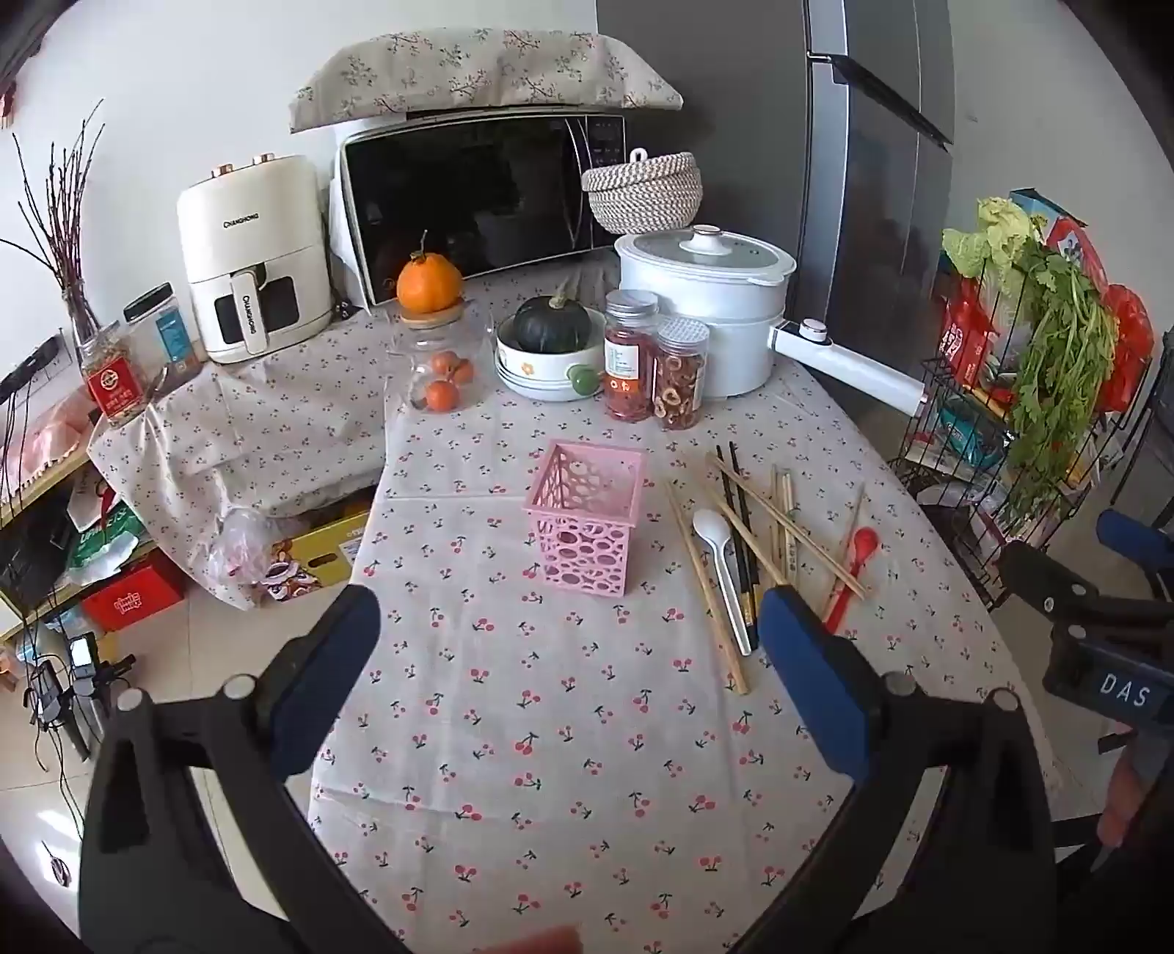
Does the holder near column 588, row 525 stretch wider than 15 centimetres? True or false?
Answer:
false
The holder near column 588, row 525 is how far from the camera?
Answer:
About 30.1 centimetres from the camera.
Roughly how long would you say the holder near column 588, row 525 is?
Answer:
Maybe 11.8 centimetres.
